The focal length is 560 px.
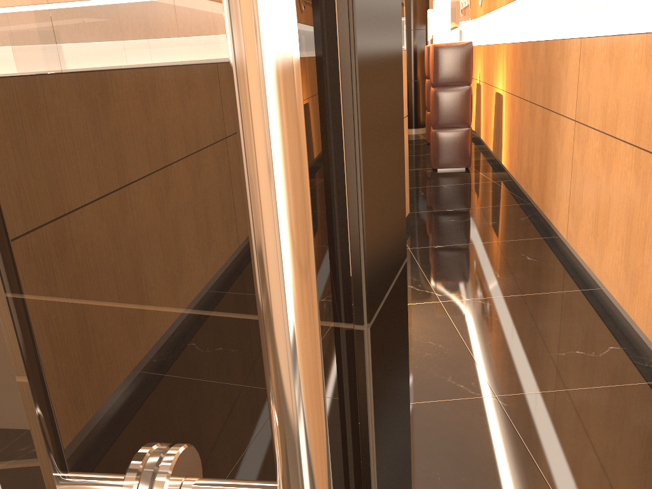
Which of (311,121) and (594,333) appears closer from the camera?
(311,121)

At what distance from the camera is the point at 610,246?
3102 millimetres

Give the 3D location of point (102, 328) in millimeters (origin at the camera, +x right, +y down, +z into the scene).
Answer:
(-83, 31, 210)

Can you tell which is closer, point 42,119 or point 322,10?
point 42,119

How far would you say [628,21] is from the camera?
2.80m

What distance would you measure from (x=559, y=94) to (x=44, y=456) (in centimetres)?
444

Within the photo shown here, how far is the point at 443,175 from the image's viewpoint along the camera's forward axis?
6.76m

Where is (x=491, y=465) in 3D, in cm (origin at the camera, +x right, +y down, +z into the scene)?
(60, 80, 204)

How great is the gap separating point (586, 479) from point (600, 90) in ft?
7.23

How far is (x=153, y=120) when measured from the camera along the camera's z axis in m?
0.26

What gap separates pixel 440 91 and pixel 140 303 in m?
6.84

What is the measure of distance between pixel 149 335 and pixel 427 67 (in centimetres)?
891

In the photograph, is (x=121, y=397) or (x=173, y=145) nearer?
(x=121, y=397)

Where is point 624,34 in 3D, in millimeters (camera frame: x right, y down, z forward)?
(1510, -1063, 2852)

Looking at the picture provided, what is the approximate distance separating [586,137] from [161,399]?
3.72m

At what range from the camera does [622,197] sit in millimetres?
2910

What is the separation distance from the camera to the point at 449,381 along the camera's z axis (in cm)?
258

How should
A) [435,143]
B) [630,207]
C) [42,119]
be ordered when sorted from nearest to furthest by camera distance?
1. [42,119]
2. [630,207]
3. [435,143]

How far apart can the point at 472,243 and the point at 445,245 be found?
0.68 feet

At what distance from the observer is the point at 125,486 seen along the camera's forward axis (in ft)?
0.74

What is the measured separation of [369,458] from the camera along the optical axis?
1.21 metres

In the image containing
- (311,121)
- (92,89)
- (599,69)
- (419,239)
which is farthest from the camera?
(419,239)

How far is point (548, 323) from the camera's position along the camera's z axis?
10.0 feet
